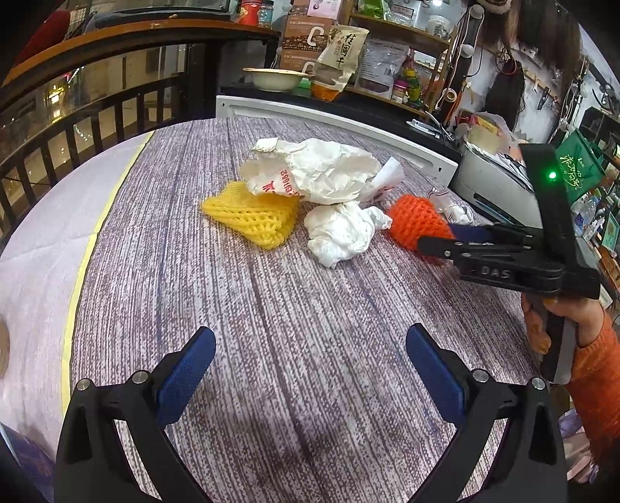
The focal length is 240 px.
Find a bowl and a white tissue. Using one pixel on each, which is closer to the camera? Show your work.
Bowl: at (267, 79), depth ~ 54.5 cm
White tissue: at (341, 231), depth ~ 18.7 cm
Depths: 18.7 < 54.5
Closer: white tissue
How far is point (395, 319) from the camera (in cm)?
17.7
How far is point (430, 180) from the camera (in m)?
0.39
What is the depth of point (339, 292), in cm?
18.6
